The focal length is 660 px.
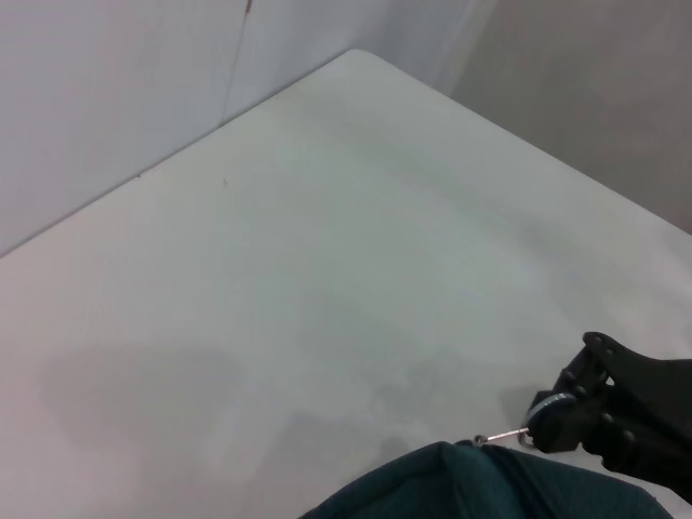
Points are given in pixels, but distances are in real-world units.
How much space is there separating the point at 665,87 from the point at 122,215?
4.644ft

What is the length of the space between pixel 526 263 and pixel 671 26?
110.9 centimetres

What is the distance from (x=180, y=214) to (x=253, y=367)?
13.9cm

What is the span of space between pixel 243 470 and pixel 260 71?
35.5 cm

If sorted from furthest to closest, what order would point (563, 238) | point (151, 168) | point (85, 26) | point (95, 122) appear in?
point (563, 238)
point (151, 168)
point (95, 122)
point (85, 26)

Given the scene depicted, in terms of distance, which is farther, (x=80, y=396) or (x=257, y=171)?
(x=257, y=171)

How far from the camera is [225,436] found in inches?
14.80

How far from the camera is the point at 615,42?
4.867ft

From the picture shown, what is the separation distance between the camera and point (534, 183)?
27.48 inches

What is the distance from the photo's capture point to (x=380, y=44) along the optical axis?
2.808 feet

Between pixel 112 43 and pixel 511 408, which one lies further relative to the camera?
pixel 511 408

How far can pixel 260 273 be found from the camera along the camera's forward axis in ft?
1.55

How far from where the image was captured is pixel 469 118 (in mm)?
750

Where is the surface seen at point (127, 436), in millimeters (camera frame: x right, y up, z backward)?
(-114, -93, -356)

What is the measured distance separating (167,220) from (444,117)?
375mm

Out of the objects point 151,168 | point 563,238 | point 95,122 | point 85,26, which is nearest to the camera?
point 85,26

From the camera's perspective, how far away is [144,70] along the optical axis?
1.392 feet

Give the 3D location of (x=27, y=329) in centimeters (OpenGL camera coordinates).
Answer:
(-17.8, -3.8, -38.0)

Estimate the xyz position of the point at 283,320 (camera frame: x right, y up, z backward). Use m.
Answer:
(-0.038, -0.040, -0.450)

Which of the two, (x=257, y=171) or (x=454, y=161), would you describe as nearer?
(x=257, y=171)

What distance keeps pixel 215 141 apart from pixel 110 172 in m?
0.12

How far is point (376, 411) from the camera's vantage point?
1.393 feet

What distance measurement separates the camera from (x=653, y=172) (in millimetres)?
1646
